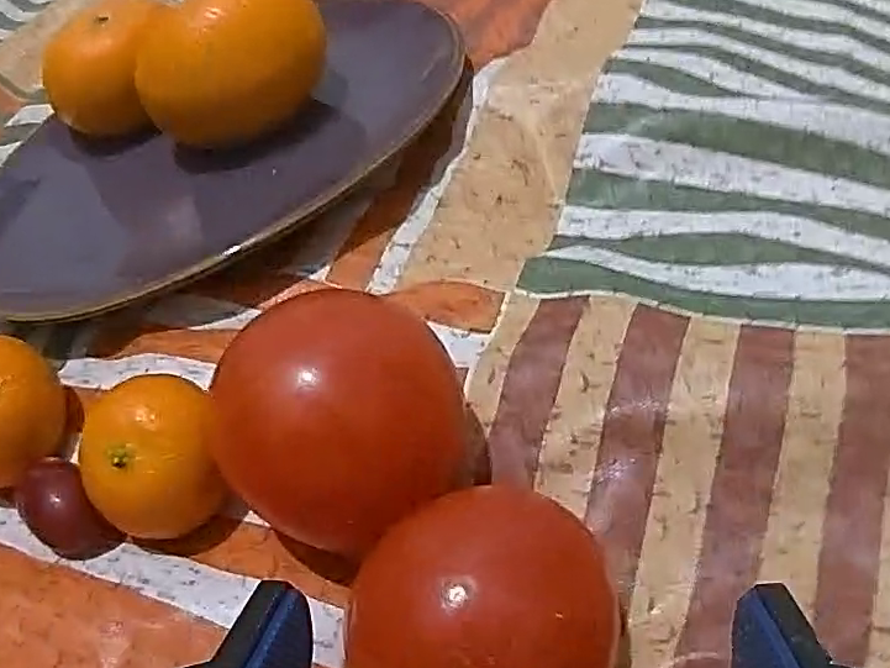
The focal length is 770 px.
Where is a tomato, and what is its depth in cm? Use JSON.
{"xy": [480, 609], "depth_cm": 11.0}
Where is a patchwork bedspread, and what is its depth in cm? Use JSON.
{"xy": [783, 258], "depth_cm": 18.1}
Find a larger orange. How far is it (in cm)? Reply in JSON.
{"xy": [233, 57], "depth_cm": 20.6}
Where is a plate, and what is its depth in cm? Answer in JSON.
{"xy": [83, 225], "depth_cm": 22.6}
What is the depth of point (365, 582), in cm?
12.1
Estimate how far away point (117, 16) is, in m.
0.238
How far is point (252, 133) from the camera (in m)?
0.228
